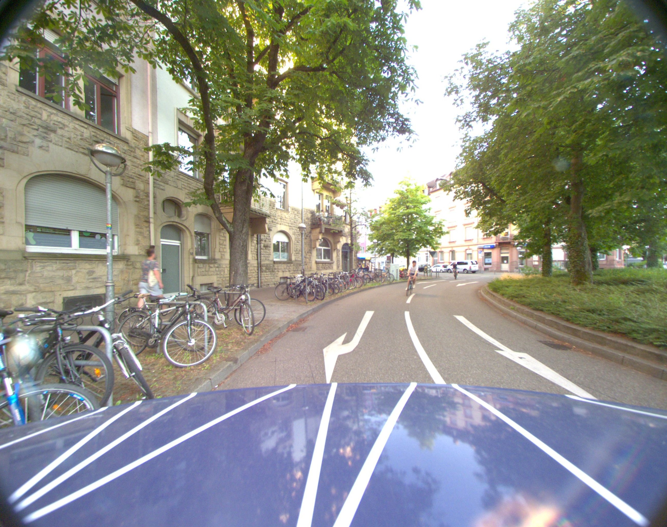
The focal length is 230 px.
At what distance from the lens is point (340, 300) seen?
1070cm

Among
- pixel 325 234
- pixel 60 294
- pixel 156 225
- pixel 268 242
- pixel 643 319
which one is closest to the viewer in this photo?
pixel 643 319

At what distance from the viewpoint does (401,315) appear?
7555mm

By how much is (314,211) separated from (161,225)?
1170 centimetres

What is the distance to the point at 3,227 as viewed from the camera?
491 centimetres

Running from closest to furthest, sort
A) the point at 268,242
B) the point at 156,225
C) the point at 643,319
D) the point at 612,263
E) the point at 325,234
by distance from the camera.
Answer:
the point at 643,319, the point at 156,225, the point at 268,242, the point at 325,234, the point at 612,263

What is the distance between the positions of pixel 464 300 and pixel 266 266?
10904mm

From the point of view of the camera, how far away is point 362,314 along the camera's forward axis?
25.9 feet

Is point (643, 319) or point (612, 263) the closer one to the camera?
point (643, 319)

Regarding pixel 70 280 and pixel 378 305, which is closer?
pixel 70 280

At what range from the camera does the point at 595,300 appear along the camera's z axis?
6.29m

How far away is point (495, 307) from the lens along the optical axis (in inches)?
343

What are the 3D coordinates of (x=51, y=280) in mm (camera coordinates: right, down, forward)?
(-6751, 330, 5582)

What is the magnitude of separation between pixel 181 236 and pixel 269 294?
4612mm

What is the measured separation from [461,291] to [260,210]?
12518 mm

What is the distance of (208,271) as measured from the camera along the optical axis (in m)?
10.6

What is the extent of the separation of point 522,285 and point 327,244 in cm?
1525

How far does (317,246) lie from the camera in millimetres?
18511

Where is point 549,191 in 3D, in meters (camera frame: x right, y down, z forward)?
(6.67, -2.32, 7.28)

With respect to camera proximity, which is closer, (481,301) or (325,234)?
(481,301)

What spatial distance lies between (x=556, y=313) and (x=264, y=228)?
41.2 ft

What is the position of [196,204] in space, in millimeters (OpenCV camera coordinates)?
(-3706, -1649, 6293)

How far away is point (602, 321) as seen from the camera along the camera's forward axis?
486cm
